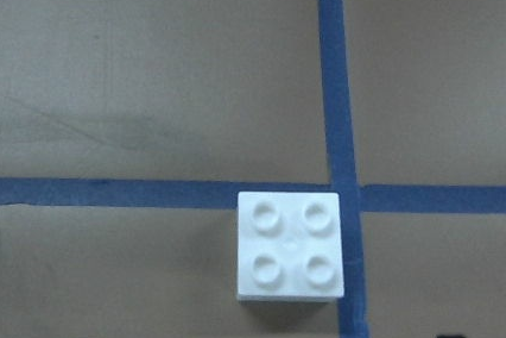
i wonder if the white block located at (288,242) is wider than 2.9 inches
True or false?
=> False.
